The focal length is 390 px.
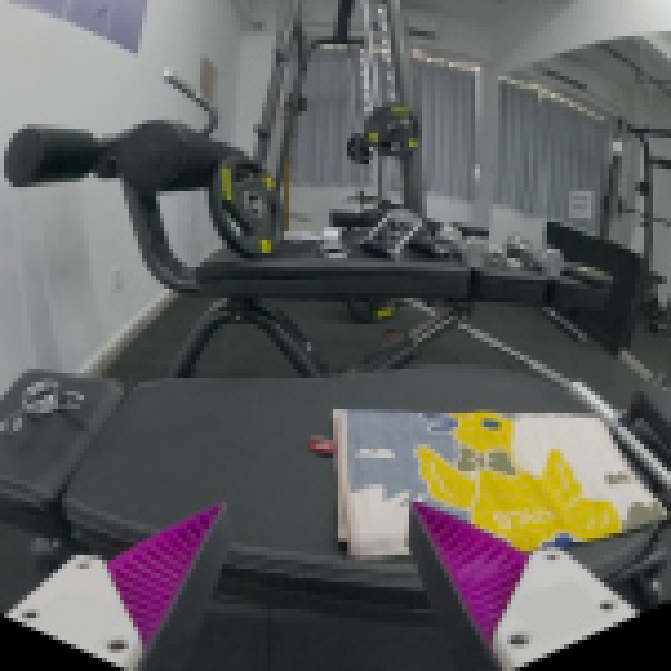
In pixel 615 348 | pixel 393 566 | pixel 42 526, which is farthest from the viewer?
pixel 615 348

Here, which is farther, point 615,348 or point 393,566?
point 615,348

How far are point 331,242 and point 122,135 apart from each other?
0.621 m

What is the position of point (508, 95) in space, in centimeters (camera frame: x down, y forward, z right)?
(-328.3, 410.2, 235.5)

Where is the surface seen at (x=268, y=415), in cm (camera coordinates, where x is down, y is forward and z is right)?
(9.0, 42.9, -7.5)

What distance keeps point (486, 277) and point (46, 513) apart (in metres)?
0.984

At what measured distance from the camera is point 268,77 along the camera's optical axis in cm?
332.0

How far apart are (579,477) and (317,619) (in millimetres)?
652

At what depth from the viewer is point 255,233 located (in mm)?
876

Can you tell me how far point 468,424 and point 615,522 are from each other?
0.208m

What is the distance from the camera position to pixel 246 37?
3074 millimetres

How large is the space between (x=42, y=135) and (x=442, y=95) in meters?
4.864

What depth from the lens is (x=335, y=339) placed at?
1959 mm

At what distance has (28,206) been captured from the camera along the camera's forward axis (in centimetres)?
87.5

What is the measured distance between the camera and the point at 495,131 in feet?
13.789

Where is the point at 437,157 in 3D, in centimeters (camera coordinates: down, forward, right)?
(-226.9, 446.3, 130.3)

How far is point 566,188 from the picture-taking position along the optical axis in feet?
15.207

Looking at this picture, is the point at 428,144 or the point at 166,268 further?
the point at 428,144

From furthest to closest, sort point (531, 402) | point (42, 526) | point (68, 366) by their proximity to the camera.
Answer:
point (68, 366) > point (531, 402) > point (42, 526)

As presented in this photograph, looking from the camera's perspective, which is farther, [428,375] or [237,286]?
[237,286]

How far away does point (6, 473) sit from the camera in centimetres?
27.9

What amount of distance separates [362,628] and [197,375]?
1.224 m

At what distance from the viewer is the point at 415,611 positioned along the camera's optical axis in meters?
0.251
